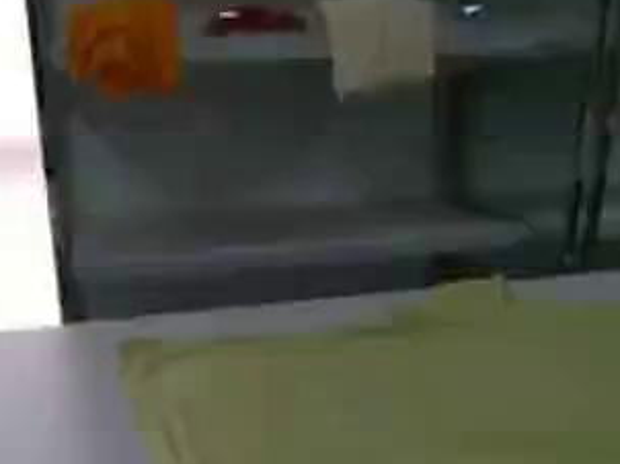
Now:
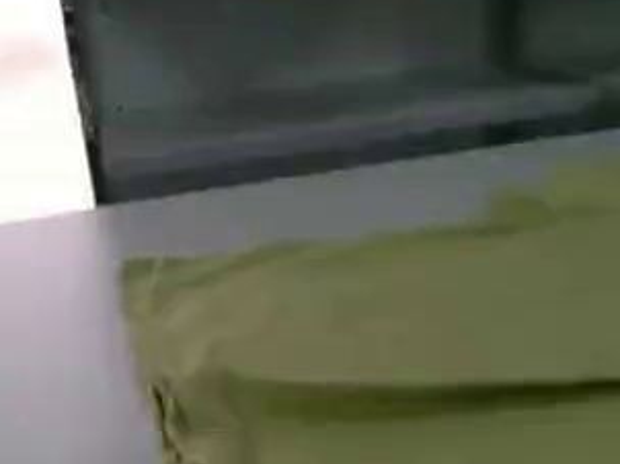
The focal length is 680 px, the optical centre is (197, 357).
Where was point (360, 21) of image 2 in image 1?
[320, 151]
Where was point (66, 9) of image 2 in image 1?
[47, 133]
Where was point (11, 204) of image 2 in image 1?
out of view
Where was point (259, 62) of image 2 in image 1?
[227, 181]
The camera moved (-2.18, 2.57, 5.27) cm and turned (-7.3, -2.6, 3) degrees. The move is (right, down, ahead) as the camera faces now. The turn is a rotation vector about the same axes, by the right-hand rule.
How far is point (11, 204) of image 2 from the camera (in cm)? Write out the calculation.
Same point in image 1: out of view, so can't triangulate
Depth by eye ≈ 172.3 cm
